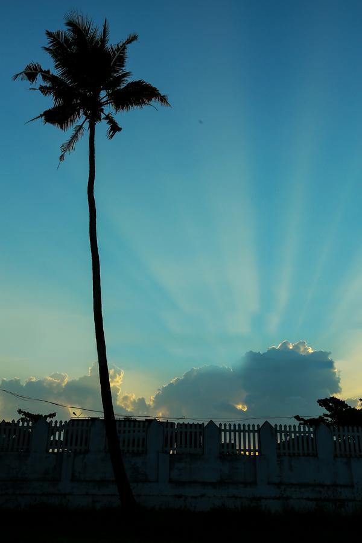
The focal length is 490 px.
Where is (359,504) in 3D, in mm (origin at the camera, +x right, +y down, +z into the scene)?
(7343, 9580, 20047)

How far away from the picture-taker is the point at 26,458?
65.5ft

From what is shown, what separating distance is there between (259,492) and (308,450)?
273 centimetres

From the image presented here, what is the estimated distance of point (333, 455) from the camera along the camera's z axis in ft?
67.9

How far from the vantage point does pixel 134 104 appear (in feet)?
67.4

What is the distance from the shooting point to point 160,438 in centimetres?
2047

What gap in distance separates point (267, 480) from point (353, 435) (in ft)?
14.3

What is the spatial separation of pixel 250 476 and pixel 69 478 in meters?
7.43

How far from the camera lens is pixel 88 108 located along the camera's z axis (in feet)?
67.1

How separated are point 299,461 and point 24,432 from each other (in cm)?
1162

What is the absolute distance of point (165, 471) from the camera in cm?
1998

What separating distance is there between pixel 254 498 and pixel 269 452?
190 centimetres

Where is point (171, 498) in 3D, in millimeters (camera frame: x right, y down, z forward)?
(-404, 9186, 19734)

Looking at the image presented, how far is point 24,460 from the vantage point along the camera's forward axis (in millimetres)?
19953

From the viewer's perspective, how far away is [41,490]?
19625 millimetres

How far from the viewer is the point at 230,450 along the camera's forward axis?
20562 millimetres

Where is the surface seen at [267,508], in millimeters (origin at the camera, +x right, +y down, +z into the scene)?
(3510, 9602, 19734)

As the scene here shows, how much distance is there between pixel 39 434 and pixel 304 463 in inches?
440
